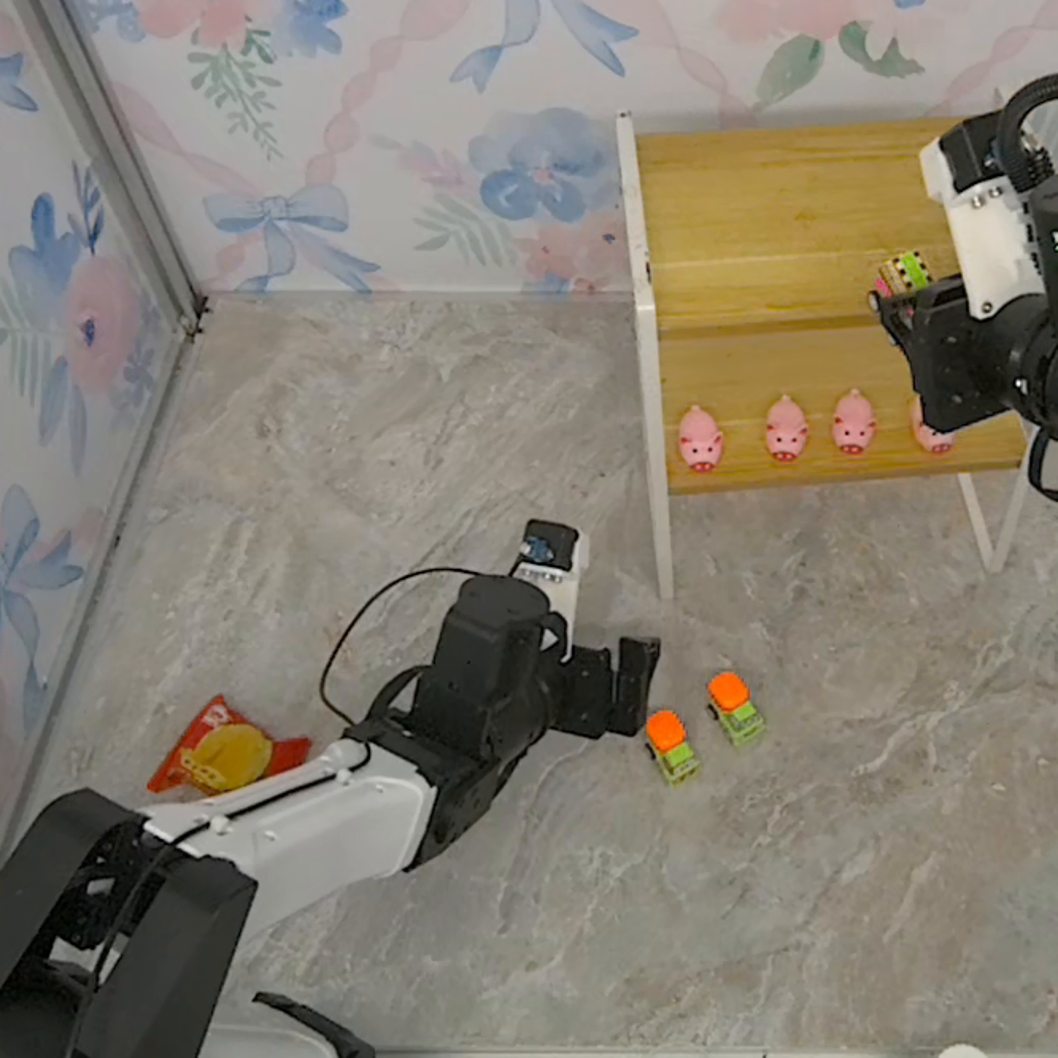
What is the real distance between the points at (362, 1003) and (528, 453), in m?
0.478
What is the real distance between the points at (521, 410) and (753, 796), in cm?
43.1
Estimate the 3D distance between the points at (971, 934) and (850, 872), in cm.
9.2
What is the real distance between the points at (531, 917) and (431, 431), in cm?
46.0
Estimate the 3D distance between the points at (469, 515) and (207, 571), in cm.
22.9
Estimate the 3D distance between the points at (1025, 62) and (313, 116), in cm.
64.6
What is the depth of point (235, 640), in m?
0.985
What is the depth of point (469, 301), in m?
1.224
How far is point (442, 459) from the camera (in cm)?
109.9
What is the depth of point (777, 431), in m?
0.889
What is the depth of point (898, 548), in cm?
104.5
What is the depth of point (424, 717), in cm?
71.2
